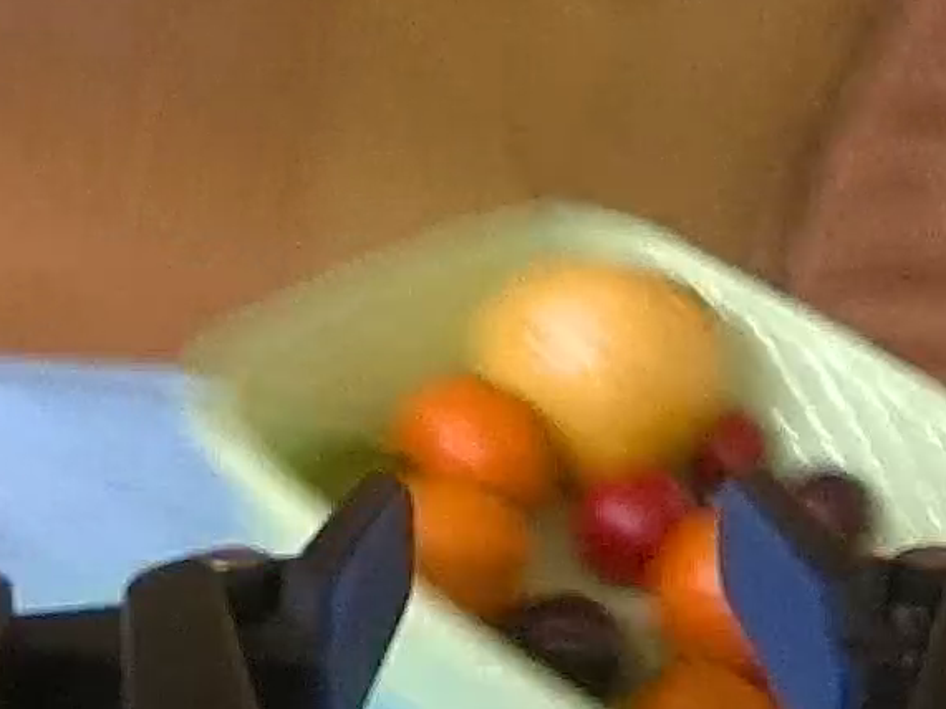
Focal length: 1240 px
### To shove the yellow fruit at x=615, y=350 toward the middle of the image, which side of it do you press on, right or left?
right

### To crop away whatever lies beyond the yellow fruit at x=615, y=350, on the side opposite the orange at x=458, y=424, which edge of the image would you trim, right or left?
right

